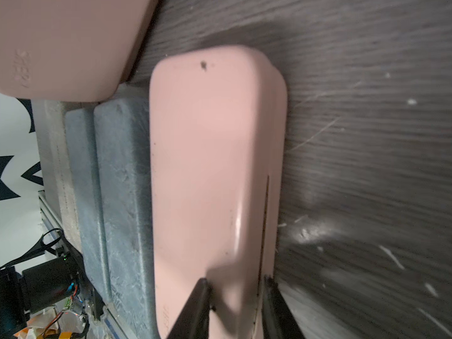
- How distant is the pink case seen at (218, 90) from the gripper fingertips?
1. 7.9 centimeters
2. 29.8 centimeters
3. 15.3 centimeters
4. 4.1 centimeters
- 1
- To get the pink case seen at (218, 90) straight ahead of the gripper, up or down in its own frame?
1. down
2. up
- 2
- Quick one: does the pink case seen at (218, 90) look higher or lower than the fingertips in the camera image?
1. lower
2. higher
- 2
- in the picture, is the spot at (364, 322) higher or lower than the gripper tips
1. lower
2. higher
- 1
